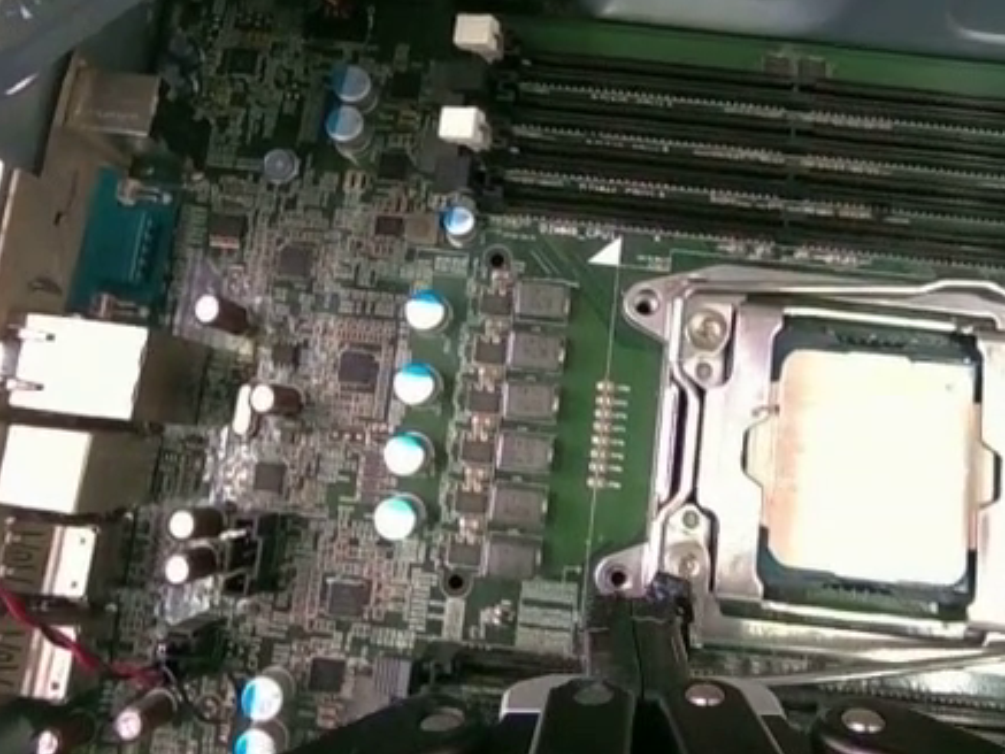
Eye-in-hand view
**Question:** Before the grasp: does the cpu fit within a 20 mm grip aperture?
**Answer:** No.

